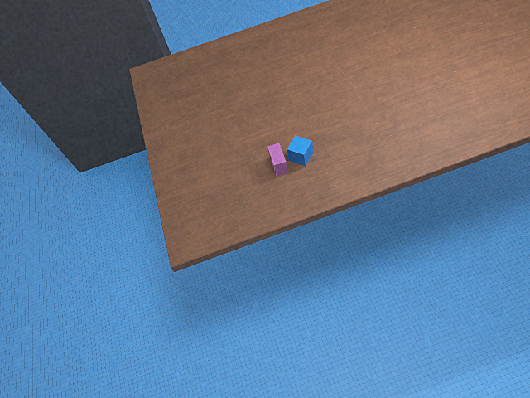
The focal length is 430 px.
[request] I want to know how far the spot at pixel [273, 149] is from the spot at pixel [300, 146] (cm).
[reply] 7.2 cm
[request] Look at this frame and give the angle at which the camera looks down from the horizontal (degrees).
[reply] 56°
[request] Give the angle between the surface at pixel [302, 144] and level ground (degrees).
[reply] 0°
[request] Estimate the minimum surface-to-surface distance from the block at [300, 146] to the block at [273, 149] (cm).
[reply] 1.3 cm
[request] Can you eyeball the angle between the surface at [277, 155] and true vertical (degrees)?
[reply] 90°
